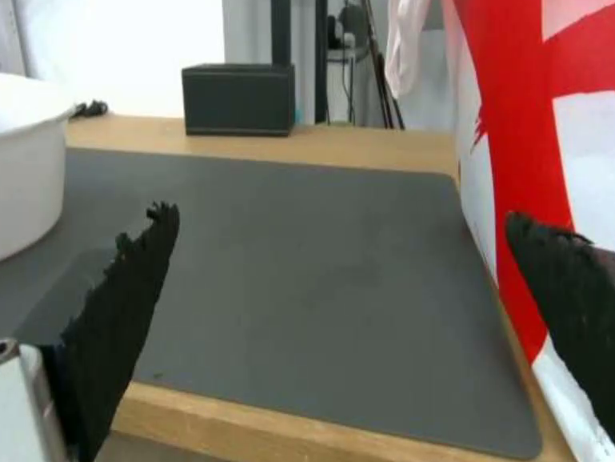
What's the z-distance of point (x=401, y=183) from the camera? 54.1 cm
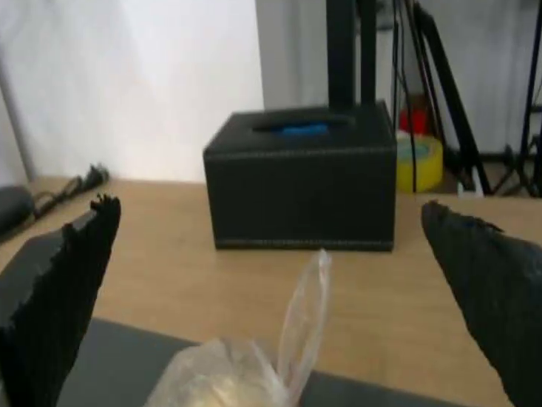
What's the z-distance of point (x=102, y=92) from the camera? 60.8 cm
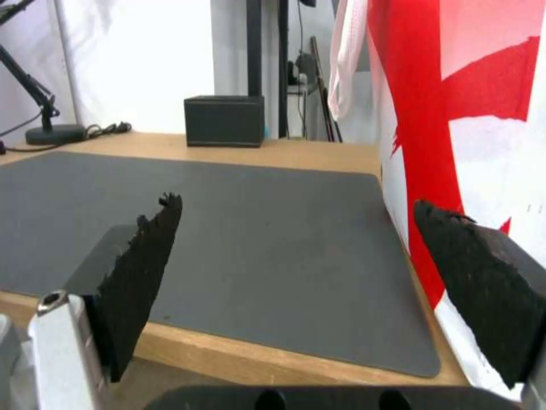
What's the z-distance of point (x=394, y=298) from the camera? 26.9 cm
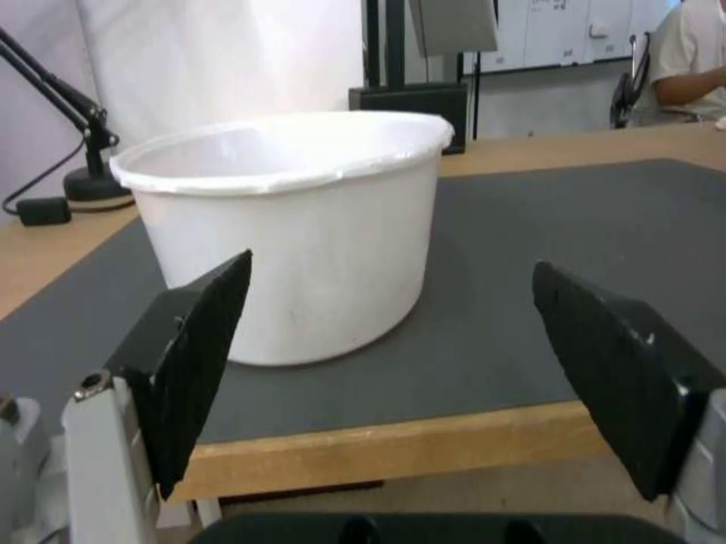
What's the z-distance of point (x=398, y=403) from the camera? 20.1 cm
